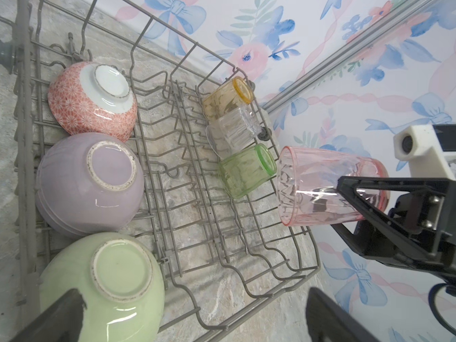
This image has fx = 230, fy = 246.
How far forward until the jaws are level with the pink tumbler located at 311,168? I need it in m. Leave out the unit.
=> 0.146
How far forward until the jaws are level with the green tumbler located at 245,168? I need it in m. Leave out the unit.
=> 0.317
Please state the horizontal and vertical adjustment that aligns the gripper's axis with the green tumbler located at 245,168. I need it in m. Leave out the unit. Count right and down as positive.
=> (0.101, 0.101)
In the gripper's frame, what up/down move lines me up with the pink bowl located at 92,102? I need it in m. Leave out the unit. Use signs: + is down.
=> -0.033
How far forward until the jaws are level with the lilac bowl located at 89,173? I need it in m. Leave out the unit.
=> 0.127
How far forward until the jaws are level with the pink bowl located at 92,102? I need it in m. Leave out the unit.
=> 0.215
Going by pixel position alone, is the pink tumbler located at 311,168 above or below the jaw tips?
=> above
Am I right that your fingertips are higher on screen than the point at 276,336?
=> yes
